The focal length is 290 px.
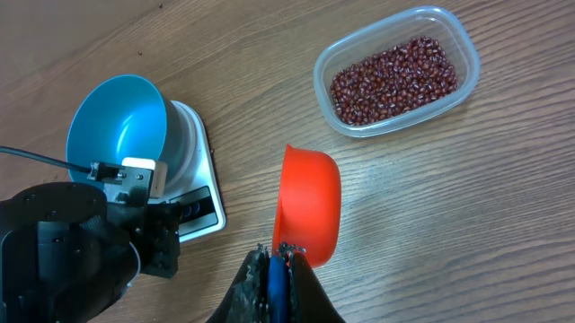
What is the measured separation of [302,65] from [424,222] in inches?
10.39

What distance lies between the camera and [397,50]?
34.1 centimetres

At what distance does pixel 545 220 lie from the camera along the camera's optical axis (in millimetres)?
296

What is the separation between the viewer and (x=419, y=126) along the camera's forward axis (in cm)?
35.4

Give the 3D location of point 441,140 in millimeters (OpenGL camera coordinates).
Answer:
(185, 23, -343)

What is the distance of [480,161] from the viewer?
326 mm

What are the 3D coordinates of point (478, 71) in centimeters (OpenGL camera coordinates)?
(18.5, 8.5, -27.7)

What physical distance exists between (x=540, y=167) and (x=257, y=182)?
1.070 feet

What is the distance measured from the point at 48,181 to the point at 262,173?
1.427ft

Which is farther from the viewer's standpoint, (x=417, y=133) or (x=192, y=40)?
(x=192, y=40)

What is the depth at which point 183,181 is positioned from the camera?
41.6 centimetres

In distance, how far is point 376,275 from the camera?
335mm

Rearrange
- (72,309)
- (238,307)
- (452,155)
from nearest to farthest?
(238,307), (72,309), (452,155)

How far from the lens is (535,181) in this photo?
306 millimetres

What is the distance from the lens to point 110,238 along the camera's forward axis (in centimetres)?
24.9

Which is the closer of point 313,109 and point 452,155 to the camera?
point 452,155

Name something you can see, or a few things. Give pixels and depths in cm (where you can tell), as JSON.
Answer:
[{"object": "dark red beans", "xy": [394, 73], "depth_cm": 33.1}, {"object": "orange scoop", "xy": [309, 206]}]

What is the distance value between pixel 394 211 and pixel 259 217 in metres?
0.173
